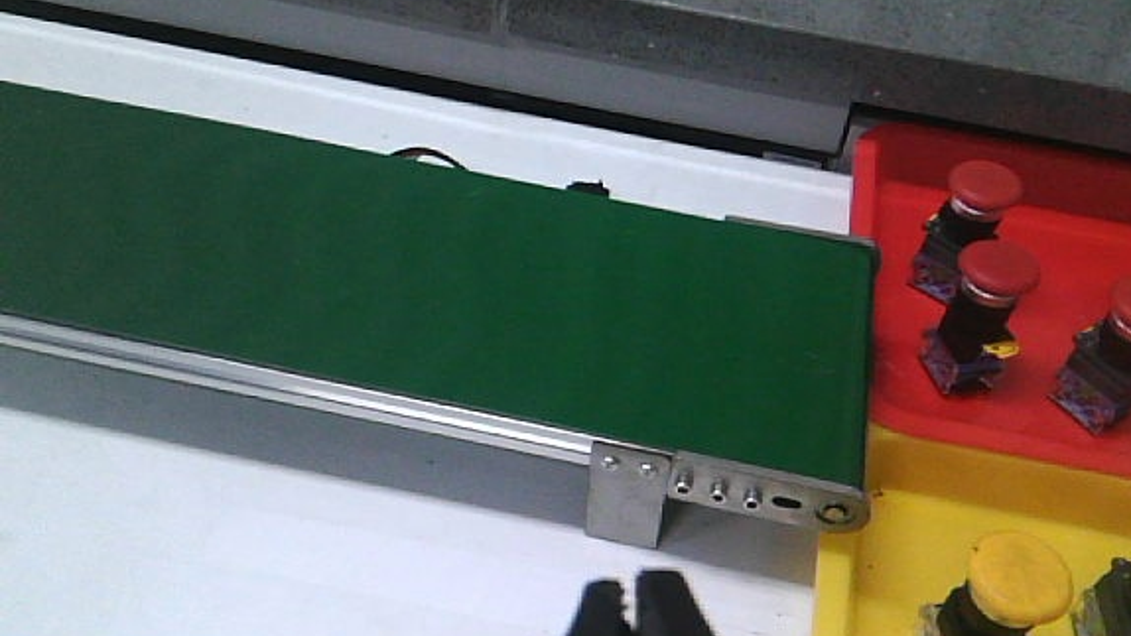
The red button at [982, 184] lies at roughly 50.4 centimeters from the camera.
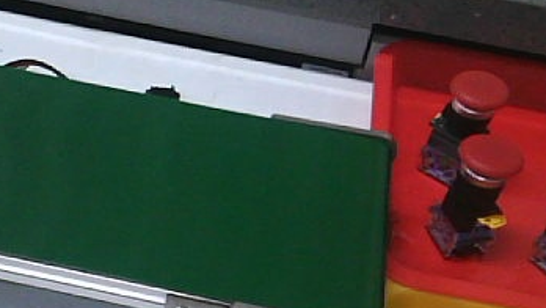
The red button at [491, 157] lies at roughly 46.1 centimeters from the camera.
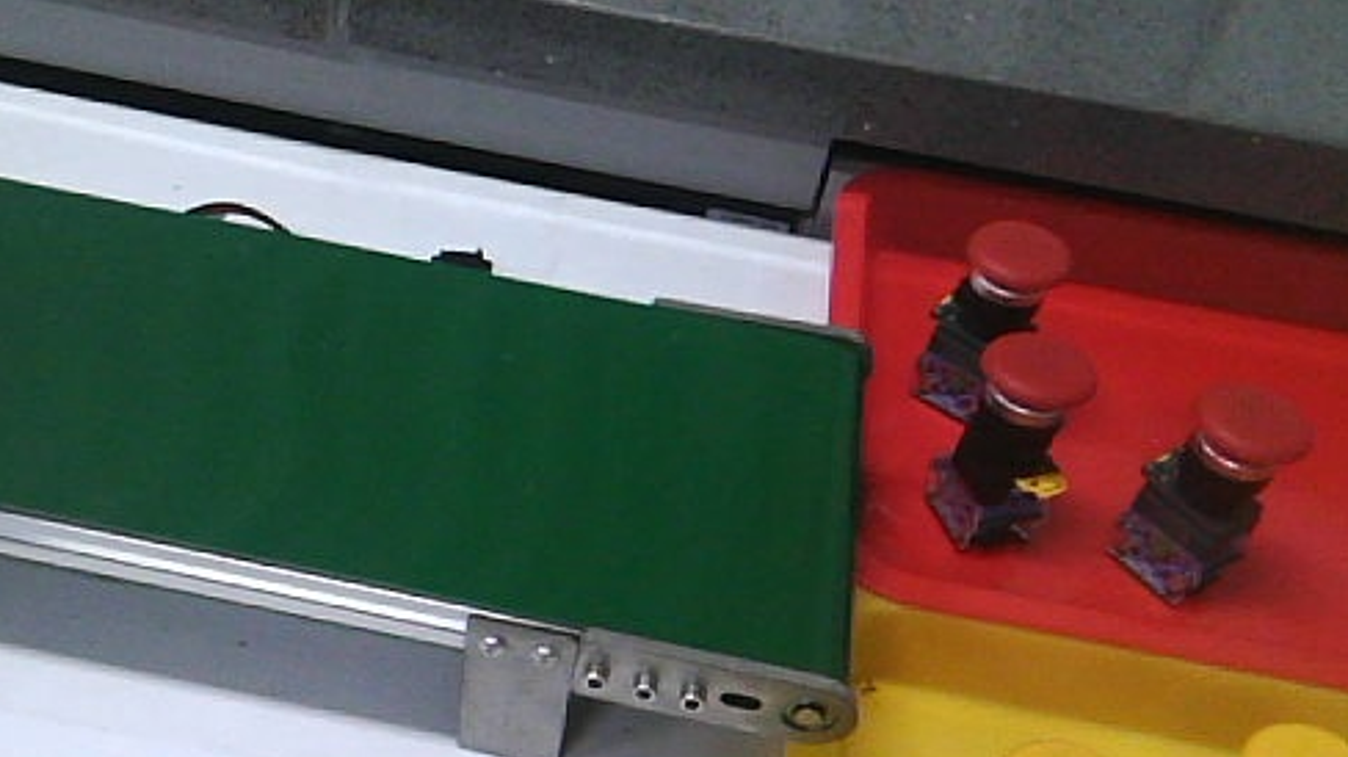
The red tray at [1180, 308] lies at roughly 61.1 centimeters from the camera.
